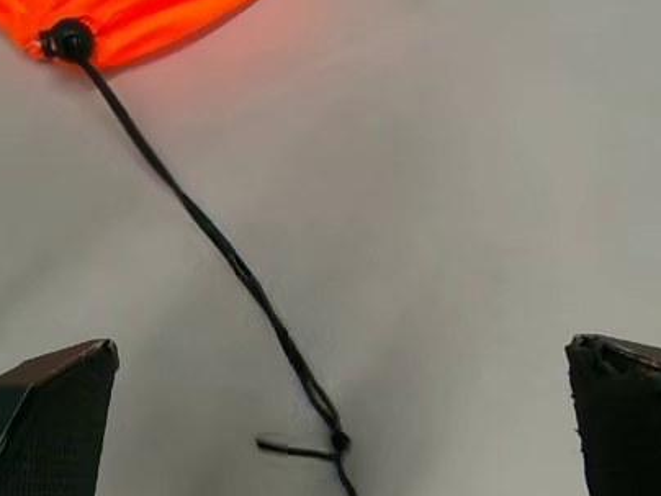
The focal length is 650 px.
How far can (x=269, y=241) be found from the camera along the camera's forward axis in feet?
0.810

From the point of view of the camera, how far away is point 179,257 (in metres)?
0.231

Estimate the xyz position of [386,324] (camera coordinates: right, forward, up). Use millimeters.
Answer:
(20, 235, -28)

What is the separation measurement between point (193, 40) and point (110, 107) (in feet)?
0.205

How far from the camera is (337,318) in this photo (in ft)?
0.761

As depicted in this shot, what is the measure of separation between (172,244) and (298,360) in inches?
2.52

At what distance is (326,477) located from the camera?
0.190 metres

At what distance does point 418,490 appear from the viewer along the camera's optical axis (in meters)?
0.192

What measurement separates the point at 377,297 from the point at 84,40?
0.151 m

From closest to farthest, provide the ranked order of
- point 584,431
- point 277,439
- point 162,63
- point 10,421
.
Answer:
point 10,421 → point 584,431 → point 277,439 → point 162,63

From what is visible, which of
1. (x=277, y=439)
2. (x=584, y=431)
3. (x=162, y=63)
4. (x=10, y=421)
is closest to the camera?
(x=10, y=421)

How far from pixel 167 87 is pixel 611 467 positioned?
24.5cm

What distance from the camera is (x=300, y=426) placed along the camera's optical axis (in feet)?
0.656

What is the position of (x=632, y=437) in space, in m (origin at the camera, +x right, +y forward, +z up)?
(0.038, 0.082, -0.024)

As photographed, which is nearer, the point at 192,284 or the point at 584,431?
the point at 584,431

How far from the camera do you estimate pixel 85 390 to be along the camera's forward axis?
0.282 ft

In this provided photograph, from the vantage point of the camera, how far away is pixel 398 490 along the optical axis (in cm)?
19.1

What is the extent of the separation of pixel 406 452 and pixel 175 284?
0.318ft

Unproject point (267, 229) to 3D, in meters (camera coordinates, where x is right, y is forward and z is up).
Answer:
(-0.025, 0.250, 0.007)

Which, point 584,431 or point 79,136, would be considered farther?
point 79,136

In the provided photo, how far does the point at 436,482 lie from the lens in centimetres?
19.4

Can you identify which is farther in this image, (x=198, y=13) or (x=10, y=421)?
(x=198, y=13)

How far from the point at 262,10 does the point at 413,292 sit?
175mm
